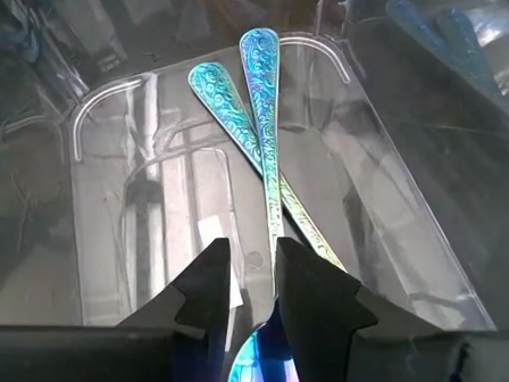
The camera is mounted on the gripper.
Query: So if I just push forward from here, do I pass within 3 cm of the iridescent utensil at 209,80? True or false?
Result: False
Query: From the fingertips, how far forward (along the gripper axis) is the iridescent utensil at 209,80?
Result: 11.0 cm
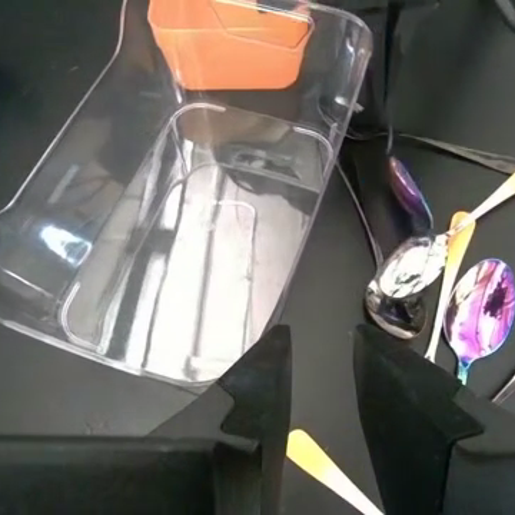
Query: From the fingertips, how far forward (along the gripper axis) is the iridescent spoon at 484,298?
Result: 18.3 cm
